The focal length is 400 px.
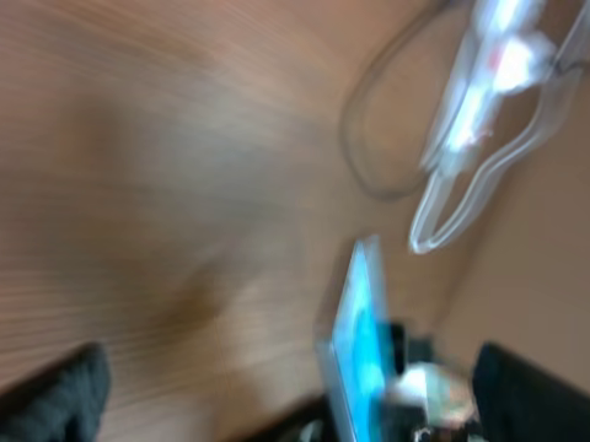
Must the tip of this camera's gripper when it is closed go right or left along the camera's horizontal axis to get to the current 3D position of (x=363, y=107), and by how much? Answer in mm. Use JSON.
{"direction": "right", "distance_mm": 57}

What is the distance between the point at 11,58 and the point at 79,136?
0.040 meters

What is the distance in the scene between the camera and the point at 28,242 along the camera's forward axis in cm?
18.9

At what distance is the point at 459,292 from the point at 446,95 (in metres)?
0.535

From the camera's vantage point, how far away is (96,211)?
0.206 m

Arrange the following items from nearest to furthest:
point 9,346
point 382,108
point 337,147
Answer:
point 9,346, point 337,147, point 382,108

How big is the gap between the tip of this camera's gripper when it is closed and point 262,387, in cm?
34.7

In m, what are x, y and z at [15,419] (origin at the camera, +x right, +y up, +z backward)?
(-0.045, -0.032, -0.063)

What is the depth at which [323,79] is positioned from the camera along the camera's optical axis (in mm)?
283

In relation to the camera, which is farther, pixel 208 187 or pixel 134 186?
pixel 208 187

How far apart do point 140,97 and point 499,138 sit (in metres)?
0.559

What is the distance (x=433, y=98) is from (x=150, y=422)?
15.50 inches

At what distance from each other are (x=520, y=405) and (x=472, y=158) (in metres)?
0.536

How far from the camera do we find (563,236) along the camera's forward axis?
0.736 metres

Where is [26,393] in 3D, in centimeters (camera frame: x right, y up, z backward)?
(-4.6, -2.9, -6.7)

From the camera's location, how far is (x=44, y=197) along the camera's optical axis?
0.607ft

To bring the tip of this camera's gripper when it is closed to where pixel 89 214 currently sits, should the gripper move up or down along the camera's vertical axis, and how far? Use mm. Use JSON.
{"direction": "up", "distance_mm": 37}

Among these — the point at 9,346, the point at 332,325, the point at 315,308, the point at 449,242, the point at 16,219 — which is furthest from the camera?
the point at 449,242

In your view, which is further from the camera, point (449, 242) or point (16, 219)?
point (449, 242)

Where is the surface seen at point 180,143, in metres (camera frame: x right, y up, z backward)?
(-0.065, 0.044, -0.224)

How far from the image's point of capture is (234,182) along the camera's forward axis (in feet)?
0.868

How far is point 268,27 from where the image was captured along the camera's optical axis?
23.3cm

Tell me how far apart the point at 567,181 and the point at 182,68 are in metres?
0.776

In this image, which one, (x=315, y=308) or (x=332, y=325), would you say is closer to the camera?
(x=315, y=308)

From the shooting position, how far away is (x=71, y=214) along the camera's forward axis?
0.648 feet

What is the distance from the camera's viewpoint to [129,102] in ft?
0.638

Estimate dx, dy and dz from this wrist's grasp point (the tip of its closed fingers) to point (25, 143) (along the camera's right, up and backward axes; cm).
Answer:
(-11.5, 6.8, -7.5)
